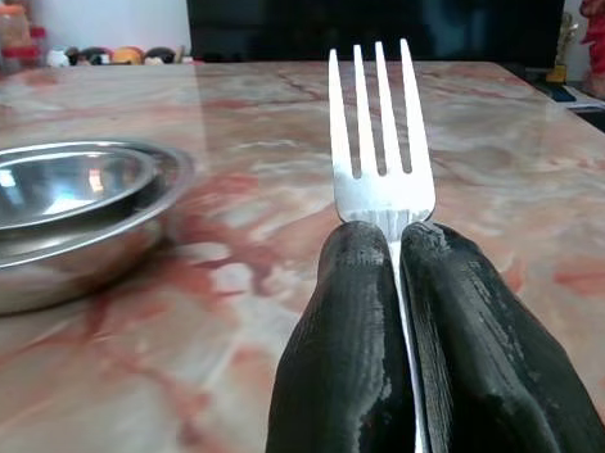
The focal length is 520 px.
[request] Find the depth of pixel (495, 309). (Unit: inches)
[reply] 2.6
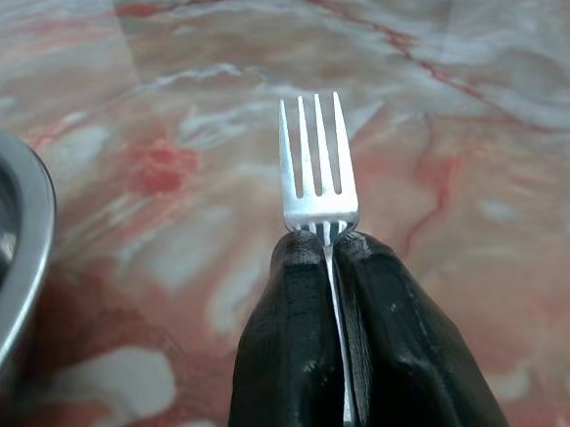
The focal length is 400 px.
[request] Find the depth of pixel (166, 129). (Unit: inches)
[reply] 8.3
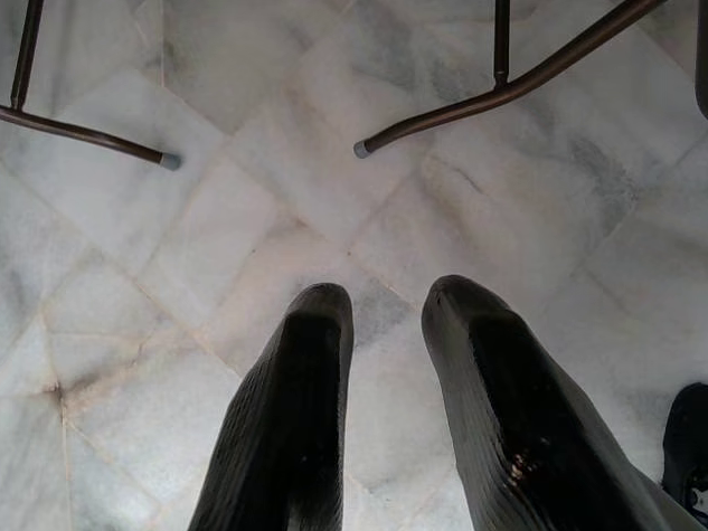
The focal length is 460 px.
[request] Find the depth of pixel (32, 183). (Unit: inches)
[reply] 33.0
